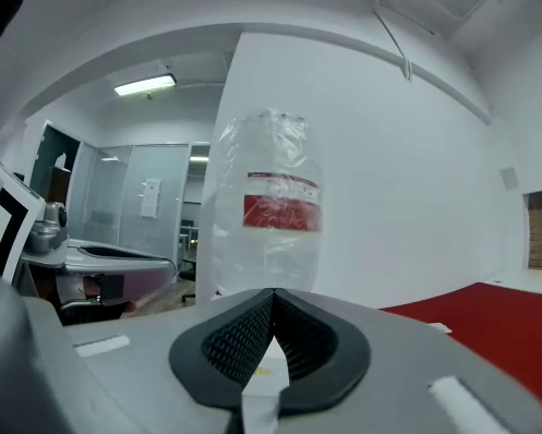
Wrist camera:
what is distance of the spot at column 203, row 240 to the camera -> ~21.8 inches
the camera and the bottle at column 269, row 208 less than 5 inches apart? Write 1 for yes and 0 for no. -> 0
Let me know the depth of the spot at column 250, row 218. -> ~11.2 inches
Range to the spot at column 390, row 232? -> ~22.8 inches
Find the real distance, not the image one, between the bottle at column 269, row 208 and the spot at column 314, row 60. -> ~34.2 inches
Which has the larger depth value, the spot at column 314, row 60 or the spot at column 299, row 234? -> the spot at column 314, row 60
